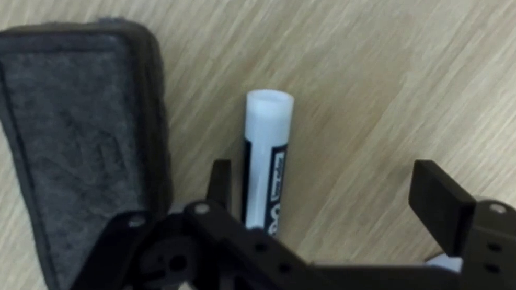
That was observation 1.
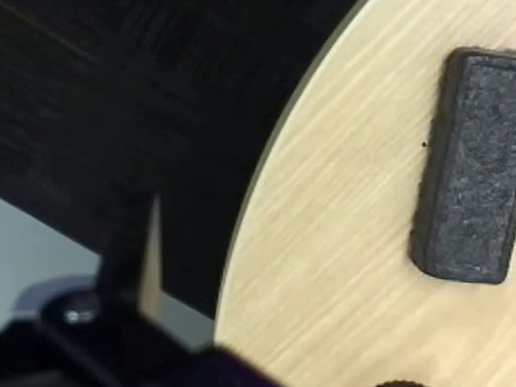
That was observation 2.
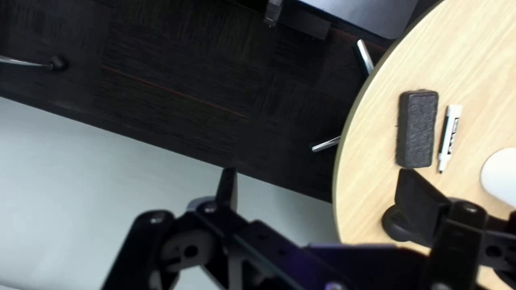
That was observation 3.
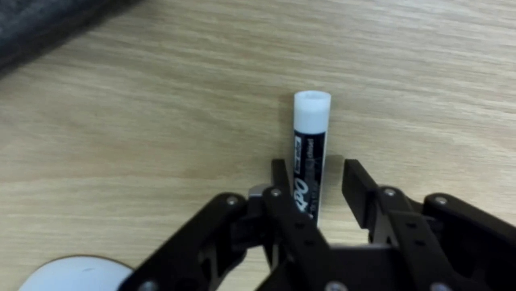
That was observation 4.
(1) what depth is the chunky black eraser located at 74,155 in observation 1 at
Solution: 129 mm.
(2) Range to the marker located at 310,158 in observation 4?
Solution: 155 mm.
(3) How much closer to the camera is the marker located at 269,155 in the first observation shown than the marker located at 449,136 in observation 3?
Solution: 336 mm.
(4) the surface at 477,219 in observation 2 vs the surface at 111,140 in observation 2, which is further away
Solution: The surface at 111,140 in observation 2.
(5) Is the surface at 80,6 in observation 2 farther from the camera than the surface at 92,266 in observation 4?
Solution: Yes.
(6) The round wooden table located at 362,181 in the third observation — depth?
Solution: 521 mm.
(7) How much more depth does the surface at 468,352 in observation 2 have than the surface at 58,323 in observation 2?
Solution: 403 mm.
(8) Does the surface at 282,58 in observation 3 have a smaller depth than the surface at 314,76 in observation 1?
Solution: No.
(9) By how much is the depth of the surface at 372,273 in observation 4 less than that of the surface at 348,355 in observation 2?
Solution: 426 mm.
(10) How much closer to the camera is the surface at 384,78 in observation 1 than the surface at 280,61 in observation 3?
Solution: 1012 mm.
